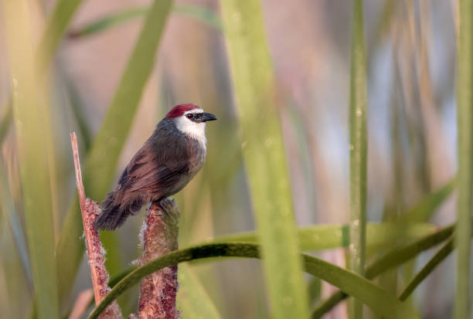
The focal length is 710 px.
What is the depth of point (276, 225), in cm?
34.2
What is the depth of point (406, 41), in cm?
47.7
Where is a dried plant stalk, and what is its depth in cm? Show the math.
Position in the image: (93, 242)
Endpoints: (72, 134), (110, 318)
Apparent size = √((110 - 72)² + (318 - 134)²) = 188 px
True size ≈ 10.2 cm
Depth = focal length × true size / apparent size = 710 × 10.2 / 188 = 38.5 cm
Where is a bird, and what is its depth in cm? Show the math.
Position in the image: (158, 165)
Endpoints: (101, 229), (206, 113)
Apparent size = √((206 - 101)² + (229 - 113)²) = 156 px
True size ≈ 10.1 cm
Depth = focal length × true size / apparent size = 710 × 10.1 / 156 = 46.0 cm
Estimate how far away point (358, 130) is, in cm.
41.2
